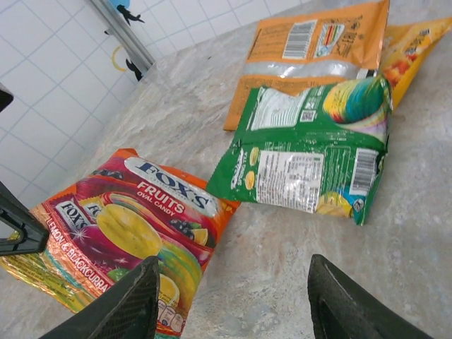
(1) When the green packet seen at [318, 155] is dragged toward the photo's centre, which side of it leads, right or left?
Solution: Left
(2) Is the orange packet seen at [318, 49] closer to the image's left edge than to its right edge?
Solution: No
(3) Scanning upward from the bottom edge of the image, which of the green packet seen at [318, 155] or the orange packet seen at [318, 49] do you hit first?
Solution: The green packet
